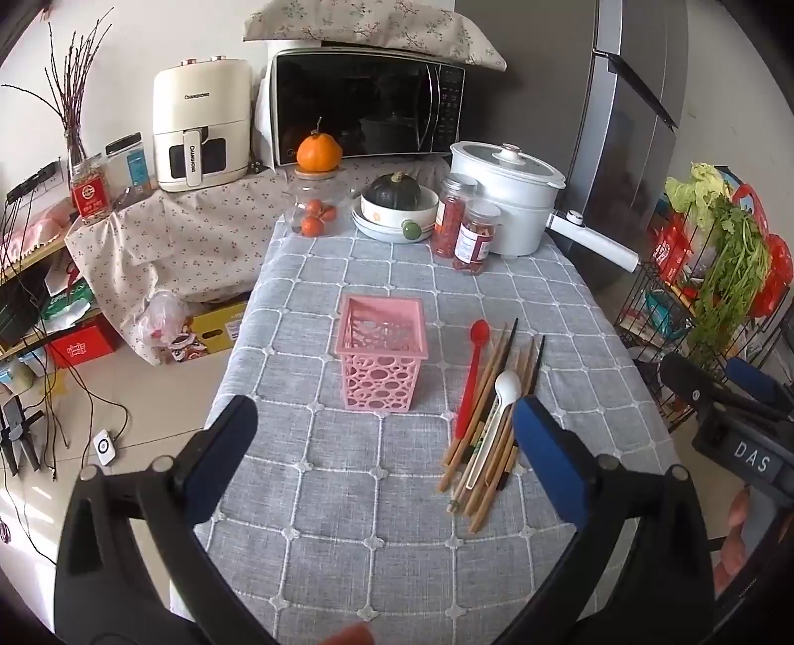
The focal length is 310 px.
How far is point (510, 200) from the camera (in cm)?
46.6
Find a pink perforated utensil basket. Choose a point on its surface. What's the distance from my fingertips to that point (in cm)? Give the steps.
Where the fingertips would meet: at (383, 391), depth ≈ 13.1 cm
Pink perforated utensil basket: at (381, 372), depth ≈ 26.9 cm
Ahead = object depth − fingertip depth = 26.9 − 13.1 = 13.8 cm
Right of the fingertips ≈ -0.1 cm
Down from the fingertips ≈ 1.9 cm
Total distance = √(ahead² + right² + down²) = √(13.8² + (-0.1)² + 1.9²) = 13.9 cm
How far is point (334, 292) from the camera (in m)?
0.447
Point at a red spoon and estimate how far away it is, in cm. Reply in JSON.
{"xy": [481, 332], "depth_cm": 40.2}
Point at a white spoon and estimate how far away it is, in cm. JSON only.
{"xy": [508, 384], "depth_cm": 32.1}
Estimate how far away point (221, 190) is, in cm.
55.8
